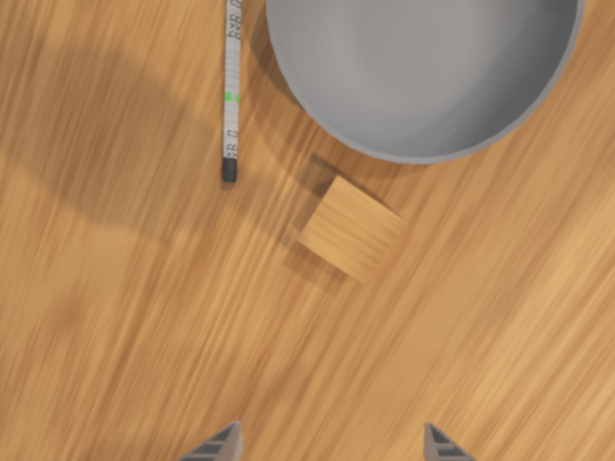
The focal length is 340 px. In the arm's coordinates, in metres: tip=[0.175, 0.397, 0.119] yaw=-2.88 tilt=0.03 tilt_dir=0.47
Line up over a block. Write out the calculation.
Block: pixel (351, 230)
Where the gripper would land: (349, 330)
Gap right in the image ≈ 0.003 m
Gap up in the image ≈ 0.068 m
Image right, in the arm's axes = (cos(yaw), sin(yaw)) = (cos(-2.88), sin(-2.88)) = (-0.966, -0.259)
Image up, in the arm's axes = (-sin(yaw), cos(yaw)) = (0.259, -0.966)
Move = gap right * image right + gap up * image up = 0.003 * (-0.966, -0.259) + 0.068 * (0.259, -0.966) = (0.015, -0.066) m
New position = tip + move = (0.175, 0.397) + (0.015, -0.066) = (0.190, 0.331) m
Length of the move = sqrt(0.015^2 + (-0.066)^2) = 0.068 m
Lined up before moving (within 0.02 m)? 0.068 >= 0.02, so no
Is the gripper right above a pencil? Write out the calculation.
Pencil: pixel (231, 73)
Where the gripper would land: (349, 330)
Gap right in the image ≈ -0.065 m
Gap up in the image ≈ 0.153 m
Image right, in the arm's axes = (cos(yaw), sin(yaw)) = (cos(-2.88), sin(-2.88)) = (-0.966, -0.259)
Image up, in the arm's axes = (-sin(yaw), cos(yaw)) = (0.259, -0.966)
Move = gap right * image right + gap up * image up = -0.065 * (-0.966, -0.259) + 0.153 * (0.259, -0.966) = (0.102, -0.131) m
New position = tip + move = (0.175, 0.397) + (0.102, -0.131) = (0.277, 0.266) m
Length of the move = sqrt(0.102^2 + (-0.131)^2) = 0.166 m
Lined up (within 0.02 m)? 0.166 >= 0.02, so no
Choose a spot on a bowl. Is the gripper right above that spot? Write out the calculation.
Bowl: pixel (423, 52)
Where the gripper would land: (349, 330)
Gap right in the image ≈ 0.042 m
Gap up in the image ≈ 0.163 m
Image right, in the arm's axes = (cos(yaw), sin(yaw)) = (cos(-2.88), sin(-2.88)) = (-0.966, -0.259)
Image up, in the arm's axes = (-sin(yaw), cos(yaw)) = (0.259, -0.966)
Move = gap right * image right + gap up * image up = 0.042 * (-0.966, -0.259) + 0.163 * (0.259, -0.966) = (0.002, -0.168) m
New position = tip + move = (0.175, 0.397) + (0.002, -0.168) = (0.177, 0.229) m
Length of the move = sqrt(0.002^2 + (-0.168)^2) = 0.168 m
Lined up (within 0.02 m)? 0.168 >= 0.02, so no
